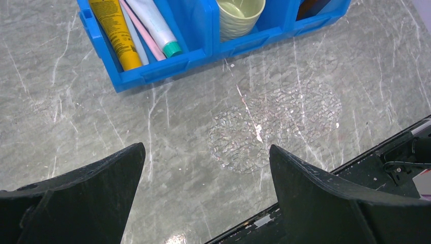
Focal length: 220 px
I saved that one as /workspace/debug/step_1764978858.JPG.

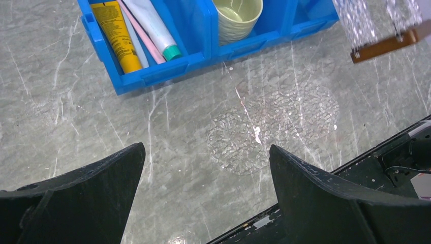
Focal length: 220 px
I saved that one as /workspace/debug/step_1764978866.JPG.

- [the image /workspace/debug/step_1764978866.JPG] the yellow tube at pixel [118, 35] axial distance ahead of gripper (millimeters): 241
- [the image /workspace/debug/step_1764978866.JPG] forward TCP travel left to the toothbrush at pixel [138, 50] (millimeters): 240
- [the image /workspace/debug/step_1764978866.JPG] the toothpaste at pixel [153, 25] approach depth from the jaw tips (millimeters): 274
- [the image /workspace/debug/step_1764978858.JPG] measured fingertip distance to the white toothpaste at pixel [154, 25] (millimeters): 285
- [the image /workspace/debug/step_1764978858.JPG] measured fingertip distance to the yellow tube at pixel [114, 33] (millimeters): 283
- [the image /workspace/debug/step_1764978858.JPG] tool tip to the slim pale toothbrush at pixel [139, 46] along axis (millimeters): 241
